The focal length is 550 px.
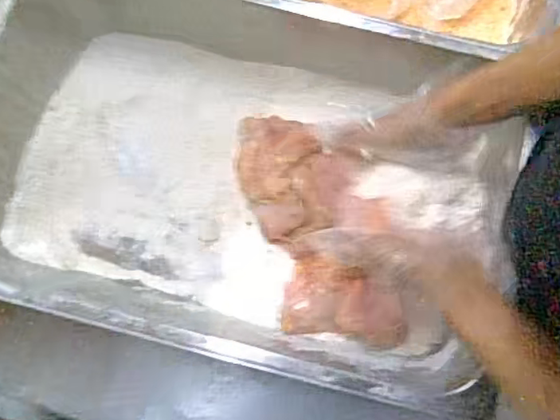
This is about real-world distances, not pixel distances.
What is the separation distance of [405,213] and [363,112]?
0.171 meters

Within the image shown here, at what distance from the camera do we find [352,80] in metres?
0.634

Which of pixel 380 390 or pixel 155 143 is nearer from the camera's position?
pixel 380 390

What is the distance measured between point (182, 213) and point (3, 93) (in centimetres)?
22.8

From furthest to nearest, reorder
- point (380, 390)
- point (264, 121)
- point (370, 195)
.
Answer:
1. point (264, 121)
2. point (370, 195)
3. point (380, 390)

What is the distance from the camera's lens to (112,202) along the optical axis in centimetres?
66.1

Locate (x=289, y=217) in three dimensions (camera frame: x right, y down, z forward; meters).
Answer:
(0.012, 0.007, 0.589)

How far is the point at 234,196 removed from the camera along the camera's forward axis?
65.3 centimetres

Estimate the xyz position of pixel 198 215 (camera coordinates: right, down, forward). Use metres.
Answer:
(-0.090, 0.004, 0.653)

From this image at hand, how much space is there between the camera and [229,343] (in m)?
0.489

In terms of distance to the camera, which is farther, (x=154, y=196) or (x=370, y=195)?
(x=154, y=196)

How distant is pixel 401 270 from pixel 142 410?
340 millimetres

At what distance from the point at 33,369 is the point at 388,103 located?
0.482 meters

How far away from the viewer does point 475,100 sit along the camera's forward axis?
45.2 cm

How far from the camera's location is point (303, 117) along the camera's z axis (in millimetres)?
651

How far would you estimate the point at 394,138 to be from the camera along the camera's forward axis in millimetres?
492

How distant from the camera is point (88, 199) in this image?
25.97 inches

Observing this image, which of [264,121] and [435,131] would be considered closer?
[435,131]

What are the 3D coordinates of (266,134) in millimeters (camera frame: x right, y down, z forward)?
(-14, -84, 607)

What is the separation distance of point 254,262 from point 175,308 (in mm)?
105

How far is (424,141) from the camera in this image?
488 millimetres

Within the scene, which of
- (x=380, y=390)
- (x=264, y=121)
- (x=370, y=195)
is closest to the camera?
(x=380, y=390)

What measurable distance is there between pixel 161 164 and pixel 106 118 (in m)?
0.083
